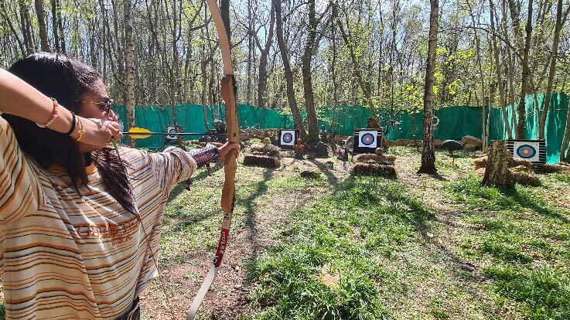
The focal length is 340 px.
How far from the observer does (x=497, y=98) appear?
60.9 feet

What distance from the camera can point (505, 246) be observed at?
3.42m

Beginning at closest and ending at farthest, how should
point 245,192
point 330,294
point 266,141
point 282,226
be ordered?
point 330,294, point 282,226, point 245,192, point 266,141

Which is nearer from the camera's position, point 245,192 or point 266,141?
point 245,192

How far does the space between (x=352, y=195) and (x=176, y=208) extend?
2.76 metres

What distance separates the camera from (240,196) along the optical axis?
5.85m

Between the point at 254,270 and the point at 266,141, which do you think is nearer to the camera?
the point at 254,270

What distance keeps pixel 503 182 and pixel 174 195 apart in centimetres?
562

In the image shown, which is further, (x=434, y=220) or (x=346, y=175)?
(x=346, y=175)

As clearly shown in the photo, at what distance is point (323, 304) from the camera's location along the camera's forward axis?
2.34 metres

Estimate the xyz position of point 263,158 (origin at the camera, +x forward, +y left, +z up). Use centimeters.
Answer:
(921, 59, 3)

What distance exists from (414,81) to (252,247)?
41.9 feet

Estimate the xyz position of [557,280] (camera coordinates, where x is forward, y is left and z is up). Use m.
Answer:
(2.73, -2.19, -0.97)

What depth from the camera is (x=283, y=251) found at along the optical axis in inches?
131

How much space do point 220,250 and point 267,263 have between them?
1326mm

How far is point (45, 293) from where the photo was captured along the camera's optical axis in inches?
34.6

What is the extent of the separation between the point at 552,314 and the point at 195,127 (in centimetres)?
1847

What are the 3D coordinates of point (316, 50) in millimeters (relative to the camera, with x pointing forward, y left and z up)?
(14148, -1317, 4546)

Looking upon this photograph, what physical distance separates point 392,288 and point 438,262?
809mm

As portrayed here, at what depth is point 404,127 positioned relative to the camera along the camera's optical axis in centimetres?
1767

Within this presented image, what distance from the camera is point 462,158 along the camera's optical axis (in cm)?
1100

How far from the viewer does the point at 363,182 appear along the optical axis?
21.2ft

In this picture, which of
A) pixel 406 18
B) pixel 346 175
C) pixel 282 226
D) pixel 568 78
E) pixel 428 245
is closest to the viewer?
pixel 428 245
